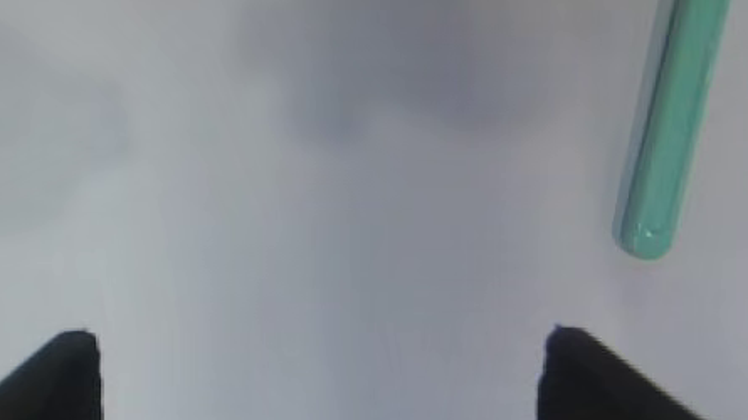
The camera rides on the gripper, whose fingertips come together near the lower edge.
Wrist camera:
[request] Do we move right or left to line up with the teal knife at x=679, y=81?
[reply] right
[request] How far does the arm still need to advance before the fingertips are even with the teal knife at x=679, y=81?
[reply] about 0.164 meters
